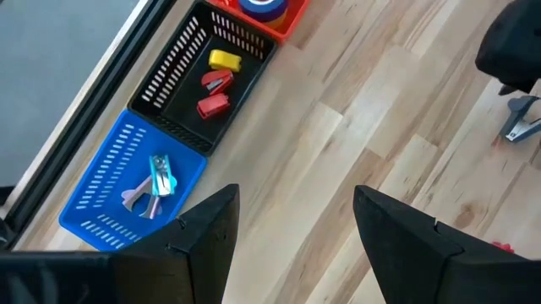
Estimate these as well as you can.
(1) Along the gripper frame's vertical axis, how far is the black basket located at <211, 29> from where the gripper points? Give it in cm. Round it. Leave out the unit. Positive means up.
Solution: 9
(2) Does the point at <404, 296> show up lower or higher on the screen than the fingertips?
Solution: lower
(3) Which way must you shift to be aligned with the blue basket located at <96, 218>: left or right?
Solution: left
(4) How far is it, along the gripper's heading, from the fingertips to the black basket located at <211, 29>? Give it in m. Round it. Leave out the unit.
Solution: 0.29
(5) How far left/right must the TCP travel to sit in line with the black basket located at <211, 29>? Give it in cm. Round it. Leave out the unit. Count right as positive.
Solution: -9
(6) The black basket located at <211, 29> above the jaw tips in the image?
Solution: yes
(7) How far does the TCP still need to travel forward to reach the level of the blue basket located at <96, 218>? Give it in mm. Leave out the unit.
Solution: 196
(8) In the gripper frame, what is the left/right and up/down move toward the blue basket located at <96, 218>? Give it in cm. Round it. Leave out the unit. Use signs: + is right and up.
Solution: -23, -14
